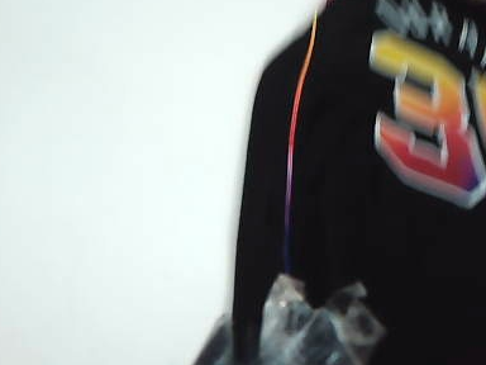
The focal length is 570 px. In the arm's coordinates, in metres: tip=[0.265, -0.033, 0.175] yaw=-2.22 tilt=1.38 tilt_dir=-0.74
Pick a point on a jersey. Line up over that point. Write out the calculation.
Jersey: pixel (449, 228)
Spot straight below the gripper: below the picture
Gap right in the picture ≈ 0.199 m
Gap up in the picture ≈ 0.193 m
Picture right, in the arm's axes = (cos(yaw), sin(yaw)) = (cos(-2.22), sin(-2.22)) = (-0.605, -0.797)
Picture up, in the arm's axes = (-sin(yaw), cos(yaw)) = (0.797, -0.605)
Move = gap right × picture right + gap up × picture up = 0.199 × (-0.605, -0.797) + 0.193 × (0.797, -0.605) = (0.033, -0.275) m
Target = tip + move = (0.265, -0.033) + (0.033, -0.275) = (0.298, -0.308) m
Distance to move = √(0.033² + (-0.275)²) = 0.277 m
Already lined up (within 0.02 m)? 0.277 ≥ 0.02, so no
